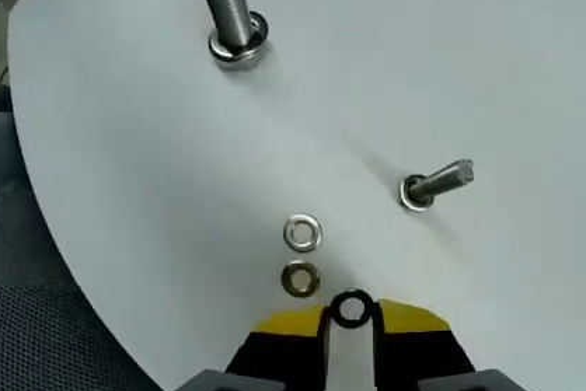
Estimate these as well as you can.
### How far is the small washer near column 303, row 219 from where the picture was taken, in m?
0.149 metres

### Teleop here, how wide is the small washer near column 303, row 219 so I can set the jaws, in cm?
1.9 centimetres

